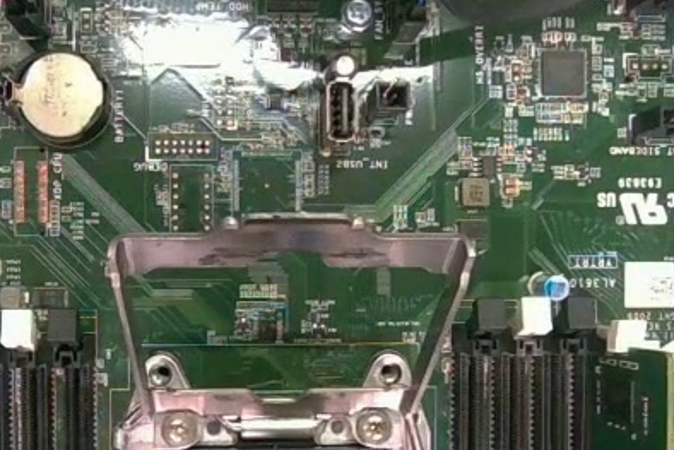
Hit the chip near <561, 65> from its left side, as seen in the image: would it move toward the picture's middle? no
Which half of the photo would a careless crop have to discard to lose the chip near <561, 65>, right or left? right
